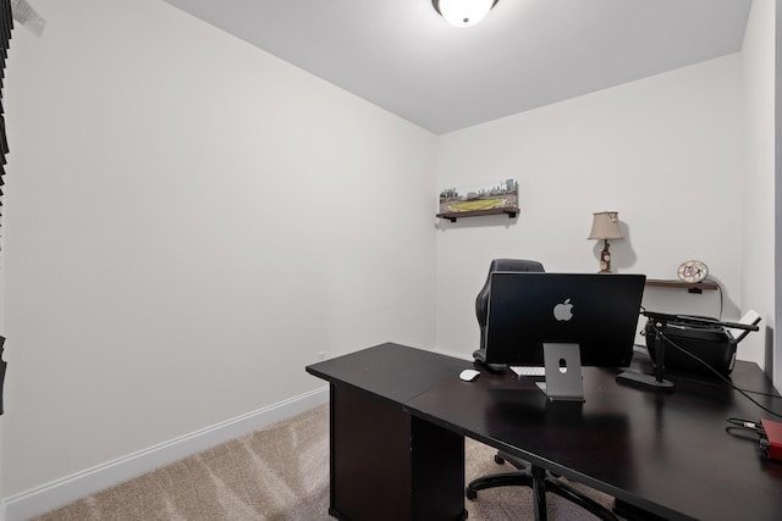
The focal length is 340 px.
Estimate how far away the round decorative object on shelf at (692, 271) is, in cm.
249.6
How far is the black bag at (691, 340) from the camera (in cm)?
141.9
